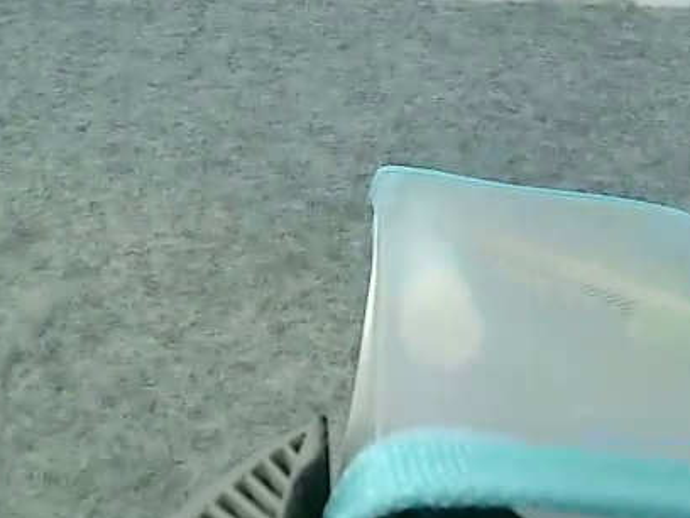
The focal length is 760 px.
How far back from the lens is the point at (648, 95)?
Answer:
From the lens, the point at (648, 95) is about 0.311 m away.
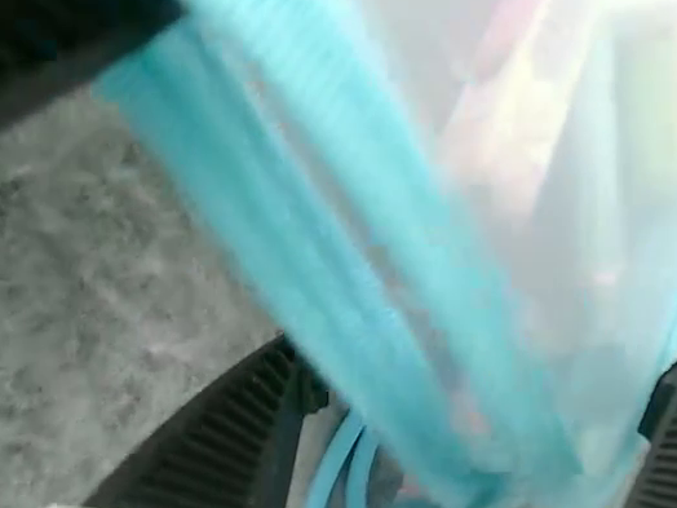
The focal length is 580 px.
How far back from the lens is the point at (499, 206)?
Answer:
From the lens, the point at (499, 206) is about 0.164 m away.
